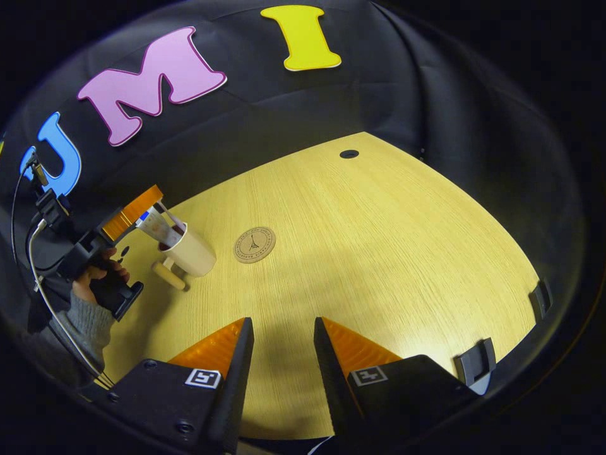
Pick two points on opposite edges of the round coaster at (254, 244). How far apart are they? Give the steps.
Real size ≈ 9.2 cm
Edges: (234, 255), (274, 235)
Size in the image = √((274 − 234)² + (255 − 235)²) = 45 px
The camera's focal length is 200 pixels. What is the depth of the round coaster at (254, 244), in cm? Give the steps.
Depth = focal length × real size / size in the image = 200 × 9.2 / 45 = 40.9 cm
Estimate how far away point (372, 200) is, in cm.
35.8
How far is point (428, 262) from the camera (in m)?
0.231
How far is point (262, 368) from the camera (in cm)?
22.1
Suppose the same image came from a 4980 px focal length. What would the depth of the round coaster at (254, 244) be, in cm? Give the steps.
Depth = focal length × real size / size in the image = 4980 × 9.2 / 45 = 1018.1 cm
